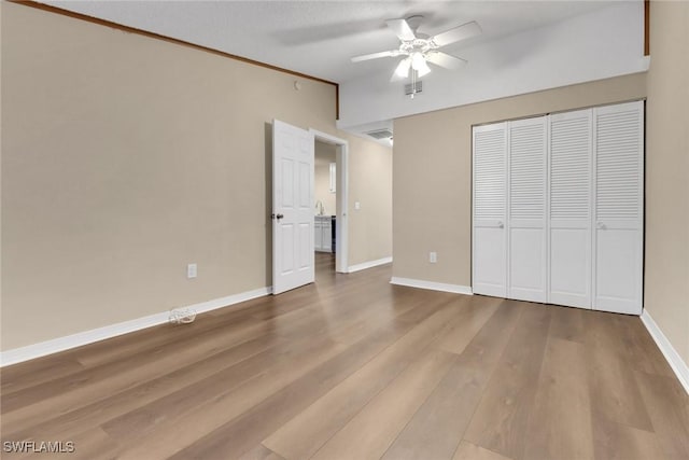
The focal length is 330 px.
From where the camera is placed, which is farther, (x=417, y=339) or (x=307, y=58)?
(x=307, y=58)

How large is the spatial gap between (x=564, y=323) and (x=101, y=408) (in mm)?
3313

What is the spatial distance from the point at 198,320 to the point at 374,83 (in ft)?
11.7

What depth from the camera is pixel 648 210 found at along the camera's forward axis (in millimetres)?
2846

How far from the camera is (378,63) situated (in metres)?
4.03

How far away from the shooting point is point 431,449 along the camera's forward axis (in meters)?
1.35

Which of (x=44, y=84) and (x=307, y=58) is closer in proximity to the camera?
(x=44, y=84)

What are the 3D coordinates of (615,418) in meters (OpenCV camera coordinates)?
(1.25, 0.87, 1.54)

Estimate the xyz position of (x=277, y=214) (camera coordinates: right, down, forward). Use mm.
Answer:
(-772, -173, 3816)

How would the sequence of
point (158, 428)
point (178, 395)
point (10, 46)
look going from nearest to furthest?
point (158, 428)
point (178, 395)
point (10, 46)

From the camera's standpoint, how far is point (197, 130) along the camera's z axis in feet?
10.5

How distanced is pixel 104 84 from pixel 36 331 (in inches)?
73.7

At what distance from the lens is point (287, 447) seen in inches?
53.7

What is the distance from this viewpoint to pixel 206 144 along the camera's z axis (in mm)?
3273

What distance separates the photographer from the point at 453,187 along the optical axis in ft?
12.9

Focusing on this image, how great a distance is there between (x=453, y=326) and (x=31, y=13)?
385cm

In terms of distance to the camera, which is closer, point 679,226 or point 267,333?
point 679,226

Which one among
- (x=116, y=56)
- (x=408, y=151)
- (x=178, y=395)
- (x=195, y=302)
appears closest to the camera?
(x=178, y=395)

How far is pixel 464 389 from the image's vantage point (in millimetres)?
1808

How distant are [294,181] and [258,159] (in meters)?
0.51

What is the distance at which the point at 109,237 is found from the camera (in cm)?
262

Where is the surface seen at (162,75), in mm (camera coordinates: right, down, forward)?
(-1612, -1360, 2938)

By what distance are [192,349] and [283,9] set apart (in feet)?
9.14
